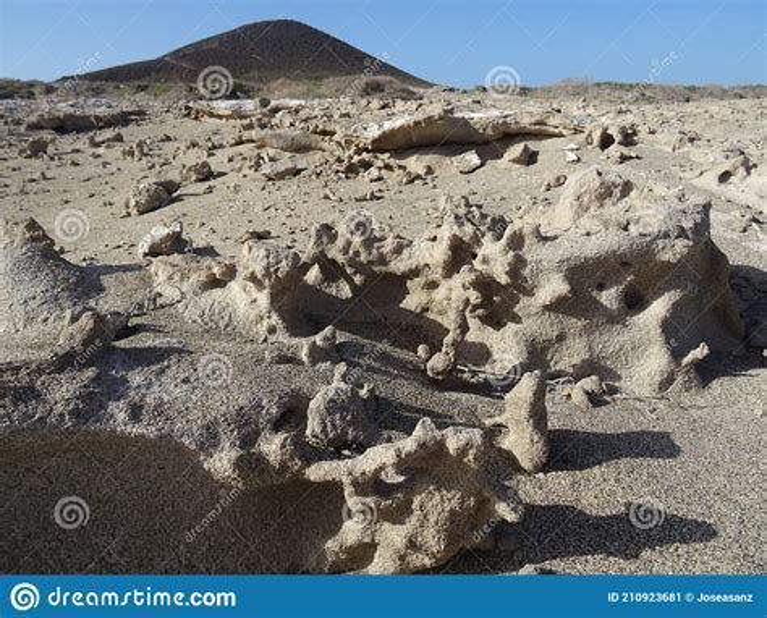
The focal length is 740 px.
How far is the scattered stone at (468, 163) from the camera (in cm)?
943.4
